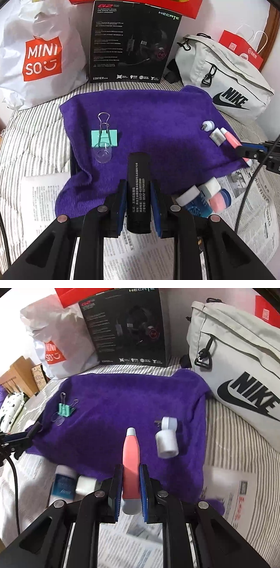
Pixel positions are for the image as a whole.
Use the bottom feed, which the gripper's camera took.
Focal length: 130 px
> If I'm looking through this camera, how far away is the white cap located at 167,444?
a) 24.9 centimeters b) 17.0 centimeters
b
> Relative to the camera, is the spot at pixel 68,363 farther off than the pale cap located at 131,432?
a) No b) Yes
b
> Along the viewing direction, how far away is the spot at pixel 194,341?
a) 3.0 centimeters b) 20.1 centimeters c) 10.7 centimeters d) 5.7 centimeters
b
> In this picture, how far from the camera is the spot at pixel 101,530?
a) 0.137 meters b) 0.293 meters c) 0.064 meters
a
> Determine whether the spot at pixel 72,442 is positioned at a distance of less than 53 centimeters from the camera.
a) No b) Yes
b
